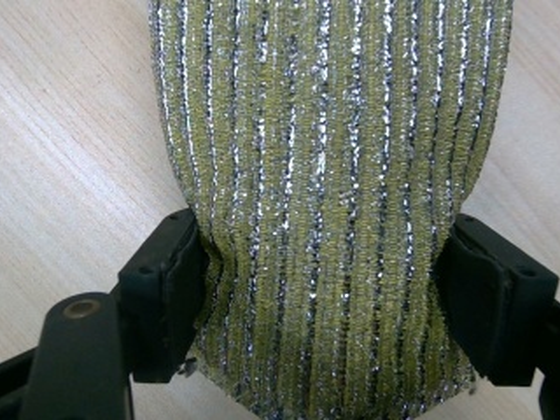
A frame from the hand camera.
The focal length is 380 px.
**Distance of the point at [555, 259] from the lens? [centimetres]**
12.3 cm

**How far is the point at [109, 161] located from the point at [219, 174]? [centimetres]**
6.2 cm

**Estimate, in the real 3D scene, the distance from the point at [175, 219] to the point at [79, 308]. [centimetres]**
3.1 cm

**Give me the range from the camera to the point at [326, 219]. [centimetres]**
7.6 cm

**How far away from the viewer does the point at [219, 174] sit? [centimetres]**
8.1 cm

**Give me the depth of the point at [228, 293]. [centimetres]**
8.6 cm

